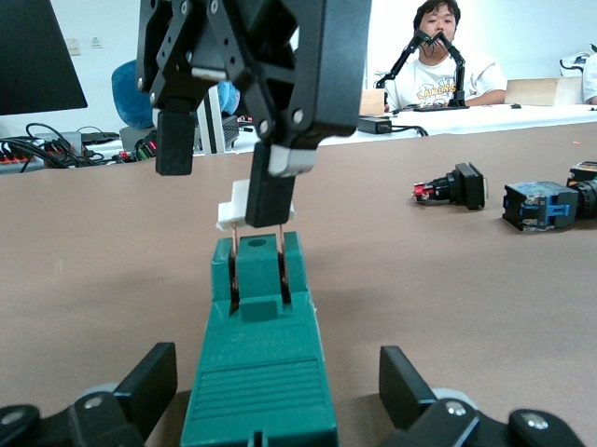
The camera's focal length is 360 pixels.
From where this photo was taken, how far away is the surface at <283, 426>? A rough figure will do. Answer: 4 inches from the camera.
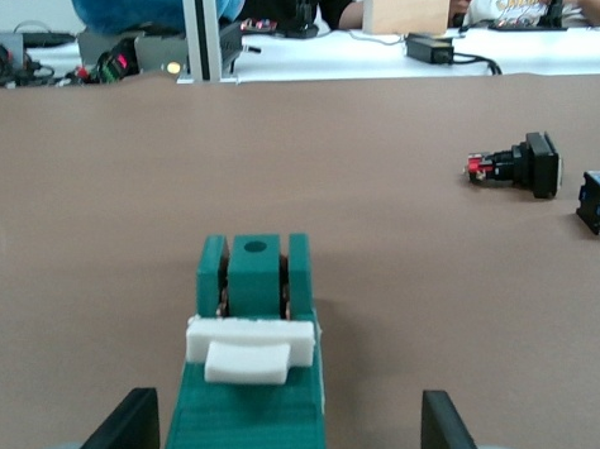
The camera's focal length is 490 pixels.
From where this photo was taken, how far away is the surface at <562, 122>? A rough figure will do. Answer: 20 inches from the camera.
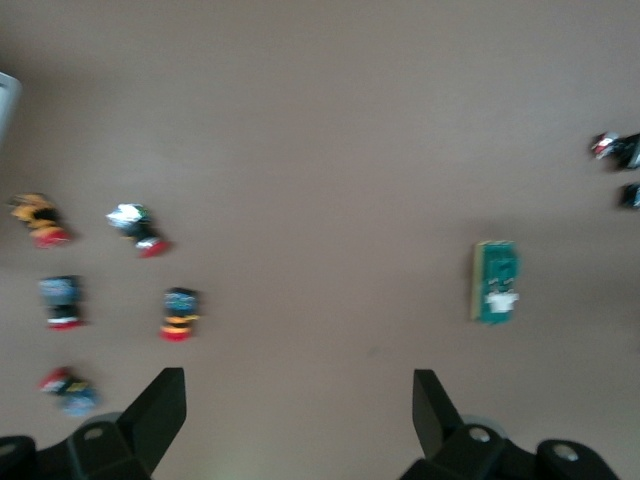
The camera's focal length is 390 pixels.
From where this photo was taken, how far away is the surface at <514, 126>? A rough figure will do. Answer: 22 inches from the camera.
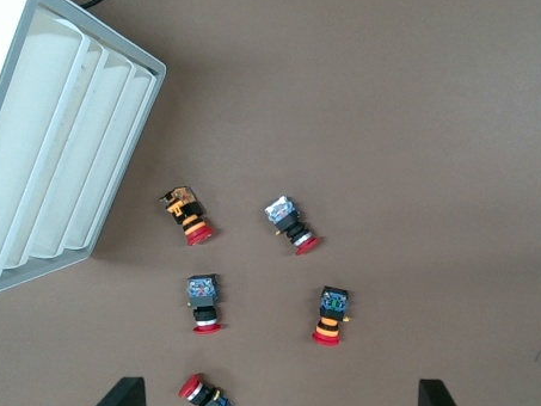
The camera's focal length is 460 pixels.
From where this photo was taken, how far away is the surface at <520, 162>? A rough figure will do. Answer: 23 inches from the camera.
